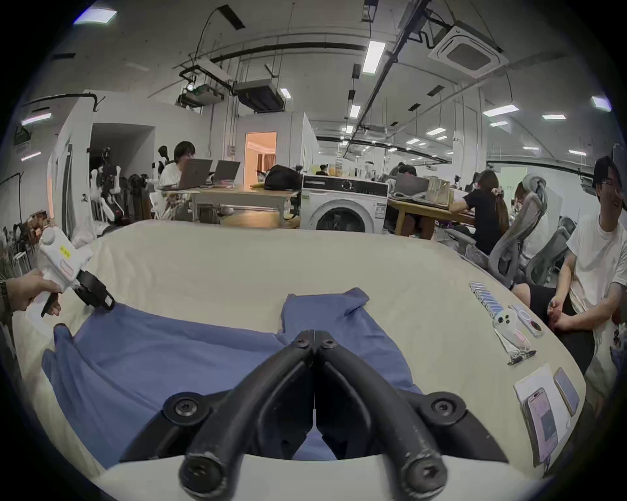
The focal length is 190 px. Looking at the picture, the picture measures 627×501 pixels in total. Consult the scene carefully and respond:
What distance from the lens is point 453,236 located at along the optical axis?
38.18 inches

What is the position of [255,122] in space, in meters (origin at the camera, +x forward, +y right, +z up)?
(4.961, -1.900, 4.229)

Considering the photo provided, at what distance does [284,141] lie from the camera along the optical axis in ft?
17.27

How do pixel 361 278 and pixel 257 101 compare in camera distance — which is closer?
pixel 361 278

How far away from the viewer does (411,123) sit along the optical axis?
5.79 meters

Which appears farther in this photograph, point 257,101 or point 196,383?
point 257,101

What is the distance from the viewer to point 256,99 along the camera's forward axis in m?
3.88

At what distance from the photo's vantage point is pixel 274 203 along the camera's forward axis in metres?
1.17

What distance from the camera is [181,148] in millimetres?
1258

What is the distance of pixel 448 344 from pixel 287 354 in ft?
1.14

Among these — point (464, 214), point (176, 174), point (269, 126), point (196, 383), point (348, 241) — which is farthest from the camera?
point (269, 126)

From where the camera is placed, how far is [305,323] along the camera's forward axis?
0.31 m

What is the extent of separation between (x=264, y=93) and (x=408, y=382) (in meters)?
5.77

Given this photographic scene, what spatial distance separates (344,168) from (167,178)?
1.55 metres

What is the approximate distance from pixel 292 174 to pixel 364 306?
100.2 centimetres

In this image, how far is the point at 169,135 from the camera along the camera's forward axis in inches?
127.81

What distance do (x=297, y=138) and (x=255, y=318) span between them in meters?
6.20

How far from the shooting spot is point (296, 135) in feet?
17.09

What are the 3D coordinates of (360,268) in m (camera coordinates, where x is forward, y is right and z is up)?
(0.544, 0.142, -0.054)

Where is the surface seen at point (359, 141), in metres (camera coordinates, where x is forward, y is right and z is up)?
(6.546, 1.876, 4.441)

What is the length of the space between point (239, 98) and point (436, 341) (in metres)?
6.07

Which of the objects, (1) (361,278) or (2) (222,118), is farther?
(2) (222,118)

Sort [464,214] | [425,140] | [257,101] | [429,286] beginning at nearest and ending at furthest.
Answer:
[429,286] < [464,214] < [257,101] < [425,140]
